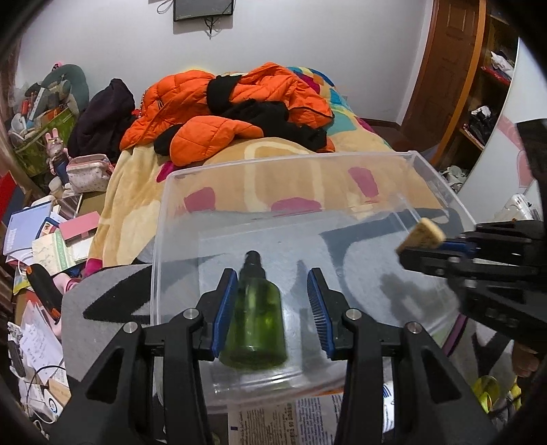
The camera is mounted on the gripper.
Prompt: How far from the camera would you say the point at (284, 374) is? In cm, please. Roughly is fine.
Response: The point at (284, 374) sits about 13 cm away.

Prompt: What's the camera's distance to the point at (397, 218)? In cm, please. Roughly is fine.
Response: It's 23 cm away.

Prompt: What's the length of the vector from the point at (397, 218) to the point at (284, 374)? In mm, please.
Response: Just about 214 mm.

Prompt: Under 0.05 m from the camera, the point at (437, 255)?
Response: No.

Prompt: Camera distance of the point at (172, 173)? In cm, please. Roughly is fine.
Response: Estimated at 15 cm.

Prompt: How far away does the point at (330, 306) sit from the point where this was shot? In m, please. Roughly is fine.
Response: Its depth is about 0.08 m.

